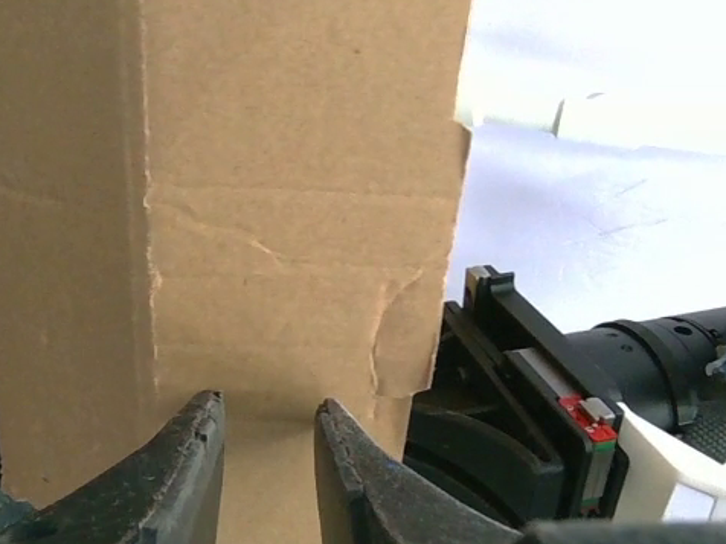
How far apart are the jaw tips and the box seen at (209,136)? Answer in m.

0.06 m

